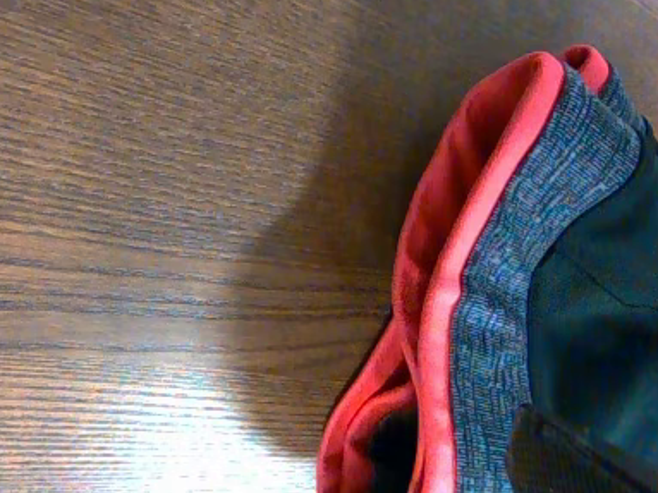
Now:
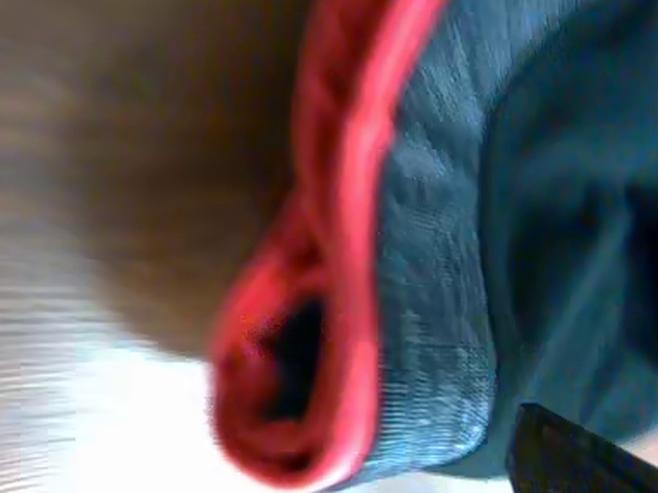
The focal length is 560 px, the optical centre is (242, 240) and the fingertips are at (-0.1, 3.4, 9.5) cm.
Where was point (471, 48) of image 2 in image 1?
[515, 240]
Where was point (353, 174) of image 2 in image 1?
[432, 323]
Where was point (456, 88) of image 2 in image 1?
[506, 265]
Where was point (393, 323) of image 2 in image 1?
[465, 433]
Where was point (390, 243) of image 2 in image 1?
[461, 373]
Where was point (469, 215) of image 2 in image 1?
[520, 355]
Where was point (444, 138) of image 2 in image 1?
[498, 299]
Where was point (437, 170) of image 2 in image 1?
[494, 322]
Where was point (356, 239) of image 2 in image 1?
[435, 369]
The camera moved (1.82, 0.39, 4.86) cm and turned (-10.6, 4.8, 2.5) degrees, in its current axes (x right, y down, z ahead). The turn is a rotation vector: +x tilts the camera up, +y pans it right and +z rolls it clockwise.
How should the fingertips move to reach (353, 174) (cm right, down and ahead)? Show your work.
In image 1: (432, 323)
Lens distortion: small
Without the rotation = (432, 323) rotated by (10.6, -4.8, -2.5) degrees = (381, 211)
Shift in y = 211 - 174 = 37 px
Pixels from centre = 211 - 240 = -29 px
Depth = (focal length * move down - pixels from centre * move ahead) / shift = (560 * 0.39 - (-29) * 4.86) / 37 = (218.4 - (-140.94)) / 37 = 359.34 / 37 = 9.7 cm
Right of the camera = (x - centre x) * depth / focal length = (353 - 242) * 9.7 / 560 = 1.9 cm
Down from the camera = (y - centre y) * depth / focal length = (174 - 240) * 9.7 / 560 = -1.1 cm
From the fingertips = (right, down, depth) - fingertips = (1.9, -1.1, 9.7) - (-0.1, 3.4, 9.5) = (2.0, -4.5, 0.2) cm
Between the fingers? no
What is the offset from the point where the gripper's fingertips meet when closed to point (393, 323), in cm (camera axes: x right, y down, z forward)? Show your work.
In image 1: (465, 433)
Lens distortion: small, but there's too little parallax to triangulate reliably
Depth ~ 10.9 cm
Right of the camera = (x - centre x) * depth / focal length = (393 - 242) * 10.9 / 560 = 2.9 cm
Down from the camera = (y - centre y) * depth / focal length = (323 - 240) * 10.9 / 560 = 1.6 cm
From the fingertips = (right, down, depth) - fingertips = (2.9, 1.6, 10.9) - (-0.1, 3.4, 9.5) = (3.0, -1.8, 1.4) cm
Between the fingers? no
